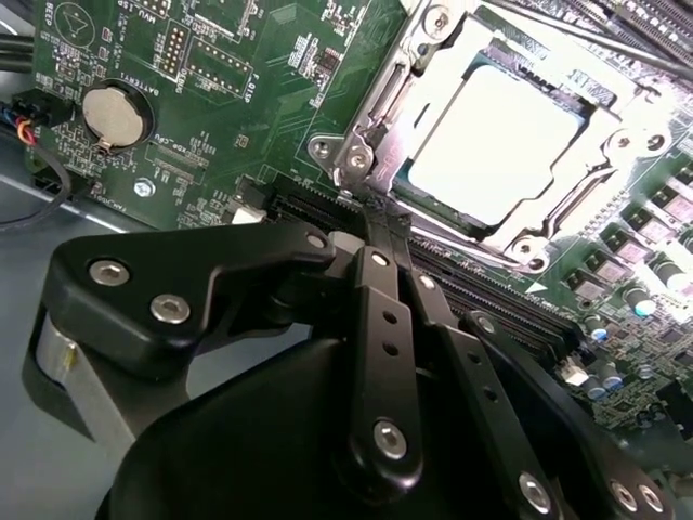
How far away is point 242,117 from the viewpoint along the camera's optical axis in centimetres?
14.4

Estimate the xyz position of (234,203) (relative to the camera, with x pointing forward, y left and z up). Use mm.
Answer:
(162, 41, 21)

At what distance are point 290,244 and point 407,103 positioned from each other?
0.199ft

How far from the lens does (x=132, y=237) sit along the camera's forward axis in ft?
0.27

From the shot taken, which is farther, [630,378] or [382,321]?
[630,378]

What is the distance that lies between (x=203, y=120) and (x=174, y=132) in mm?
12

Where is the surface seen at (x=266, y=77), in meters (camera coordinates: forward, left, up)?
(0.136, 0.025, 0.057)

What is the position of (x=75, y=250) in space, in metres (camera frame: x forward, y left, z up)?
(0.074, 0.046, 0.001)

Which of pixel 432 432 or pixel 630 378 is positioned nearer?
pixel 432 432

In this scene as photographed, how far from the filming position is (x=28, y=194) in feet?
0.51

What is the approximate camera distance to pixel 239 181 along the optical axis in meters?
0.16

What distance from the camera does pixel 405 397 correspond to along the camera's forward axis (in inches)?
2.85

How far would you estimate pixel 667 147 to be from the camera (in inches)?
5.44

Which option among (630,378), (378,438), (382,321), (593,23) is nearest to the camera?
(378,438)

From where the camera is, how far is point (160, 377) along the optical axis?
0.232 ft

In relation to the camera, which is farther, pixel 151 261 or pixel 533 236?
pixel 533 236

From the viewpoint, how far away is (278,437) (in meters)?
0.07

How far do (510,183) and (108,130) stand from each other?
13.6 centimetres

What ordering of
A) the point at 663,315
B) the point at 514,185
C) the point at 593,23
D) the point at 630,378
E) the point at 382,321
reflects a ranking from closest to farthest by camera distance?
the point at 382,321 → the point at 593,23 → the point at 514,185 → the point at 663,315 → the point at 630,378

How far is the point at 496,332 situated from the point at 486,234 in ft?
0.17

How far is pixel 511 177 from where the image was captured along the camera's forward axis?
141 millimetres
